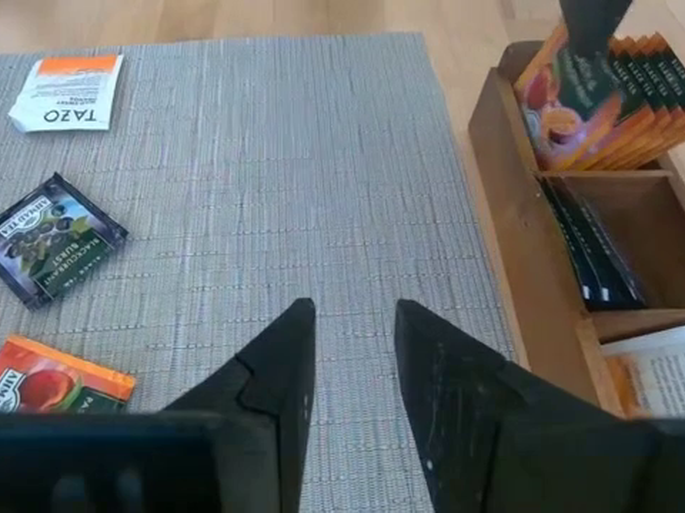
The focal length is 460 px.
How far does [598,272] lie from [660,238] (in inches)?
2.28

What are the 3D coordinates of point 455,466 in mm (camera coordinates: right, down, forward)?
(18, 34, 76)

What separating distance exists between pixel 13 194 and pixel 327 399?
229 millimetres

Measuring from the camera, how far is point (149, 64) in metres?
0.341

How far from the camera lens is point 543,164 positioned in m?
0.263

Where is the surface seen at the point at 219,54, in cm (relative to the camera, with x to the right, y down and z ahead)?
(-9.5, -15.5, 35.2)

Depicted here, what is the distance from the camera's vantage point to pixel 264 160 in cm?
29.7

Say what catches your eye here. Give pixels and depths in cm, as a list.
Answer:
- wooden tray (527, 230): 24.1 cm

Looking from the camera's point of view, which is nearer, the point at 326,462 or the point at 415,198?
the point at 326,462

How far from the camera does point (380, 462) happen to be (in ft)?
0.677

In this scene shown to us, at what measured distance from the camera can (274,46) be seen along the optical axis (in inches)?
14.16

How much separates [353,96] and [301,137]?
0.055m

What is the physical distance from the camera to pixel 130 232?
26.2cm

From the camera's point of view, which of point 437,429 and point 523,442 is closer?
point 523,442

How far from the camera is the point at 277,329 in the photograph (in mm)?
90

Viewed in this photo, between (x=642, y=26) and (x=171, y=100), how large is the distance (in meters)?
0.380

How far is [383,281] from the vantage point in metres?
0.255
